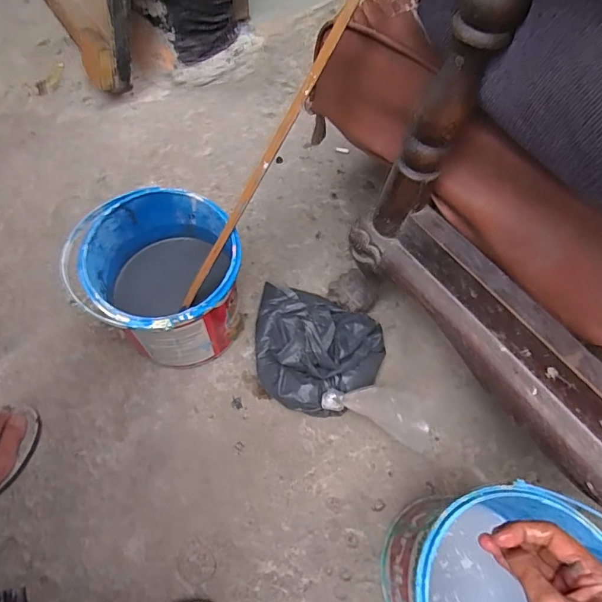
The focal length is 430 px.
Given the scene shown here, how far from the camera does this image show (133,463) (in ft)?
1.880

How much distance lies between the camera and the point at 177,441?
59.0cm

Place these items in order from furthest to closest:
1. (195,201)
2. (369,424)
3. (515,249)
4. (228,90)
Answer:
(228,90) → (369,424) → (195,201) → (515,249)

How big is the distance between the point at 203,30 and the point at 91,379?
73.2 cm

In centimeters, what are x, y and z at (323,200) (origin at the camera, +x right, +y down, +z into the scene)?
(3.9, -18.0, 76.9)

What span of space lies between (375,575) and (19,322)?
2.017 feet

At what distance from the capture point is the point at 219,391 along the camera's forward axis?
2.038ft

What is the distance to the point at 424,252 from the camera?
45.7cm

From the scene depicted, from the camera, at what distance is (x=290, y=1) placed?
3.305 feet

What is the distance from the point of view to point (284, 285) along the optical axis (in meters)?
0.701

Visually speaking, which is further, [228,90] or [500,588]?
[228,90]

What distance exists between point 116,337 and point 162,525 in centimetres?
27.2

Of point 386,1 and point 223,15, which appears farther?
point 223,15

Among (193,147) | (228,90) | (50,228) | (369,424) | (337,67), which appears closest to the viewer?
(337,67)

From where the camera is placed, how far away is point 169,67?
880 millimetres

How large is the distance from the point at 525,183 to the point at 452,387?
0.347 meters

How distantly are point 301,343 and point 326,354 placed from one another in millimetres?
35

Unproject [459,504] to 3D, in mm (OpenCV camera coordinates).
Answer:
(141, 181, 398)

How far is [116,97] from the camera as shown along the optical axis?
0.868 m

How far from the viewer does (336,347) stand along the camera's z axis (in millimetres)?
592

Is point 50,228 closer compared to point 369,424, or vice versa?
point 369,424

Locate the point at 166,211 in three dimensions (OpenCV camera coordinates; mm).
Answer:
(-182, -121, 567)

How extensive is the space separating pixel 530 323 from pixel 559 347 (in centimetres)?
2.9
